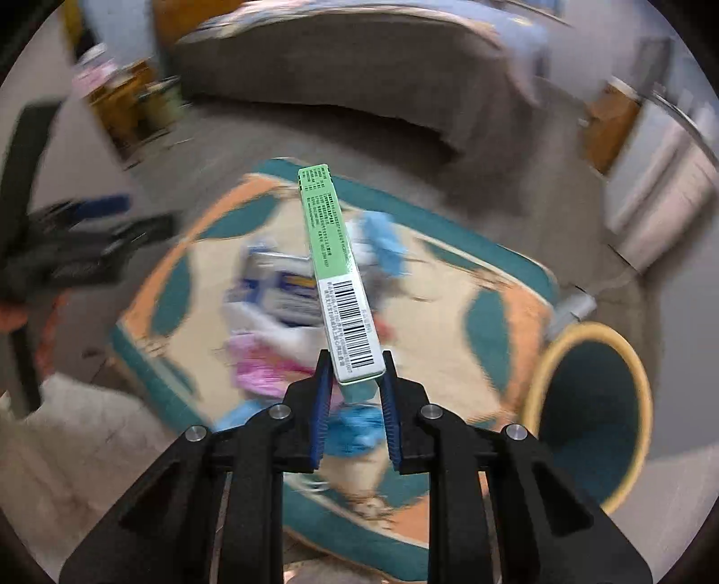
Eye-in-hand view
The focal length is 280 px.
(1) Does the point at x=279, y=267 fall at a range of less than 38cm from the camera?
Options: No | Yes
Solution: Yes
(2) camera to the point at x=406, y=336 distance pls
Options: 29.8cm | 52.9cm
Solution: 29.8cm
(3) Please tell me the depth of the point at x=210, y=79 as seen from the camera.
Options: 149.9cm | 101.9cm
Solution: 101.9cm
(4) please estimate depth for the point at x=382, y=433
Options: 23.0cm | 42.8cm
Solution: 23.0cm
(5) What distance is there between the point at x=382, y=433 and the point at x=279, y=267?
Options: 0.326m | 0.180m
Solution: 0.180m
